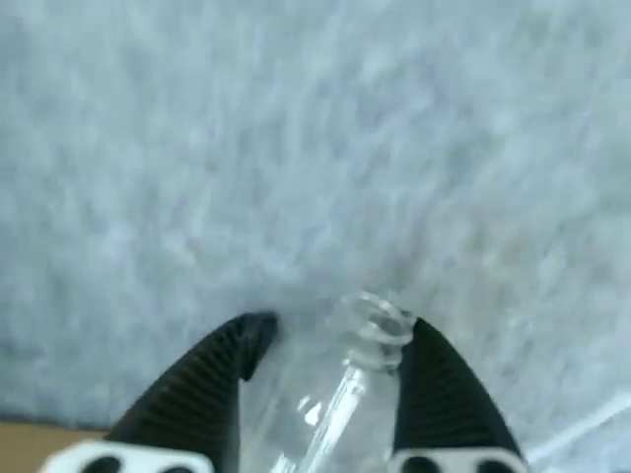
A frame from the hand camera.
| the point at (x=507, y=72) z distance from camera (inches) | 4 |
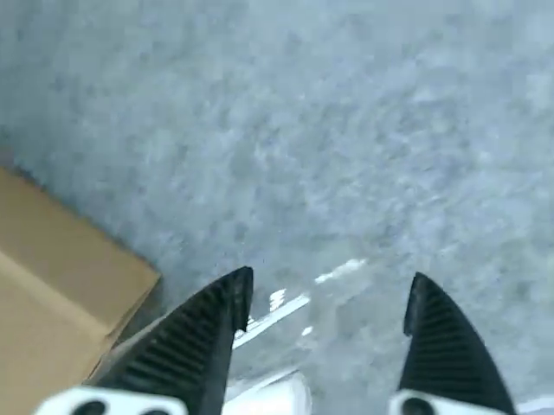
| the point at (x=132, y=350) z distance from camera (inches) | 3 |
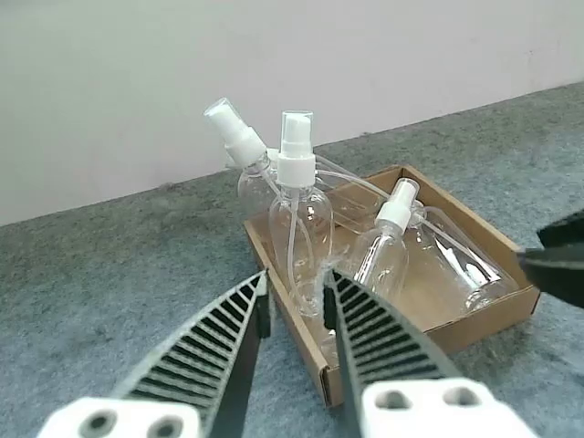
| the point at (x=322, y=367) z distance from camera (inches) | 9 |
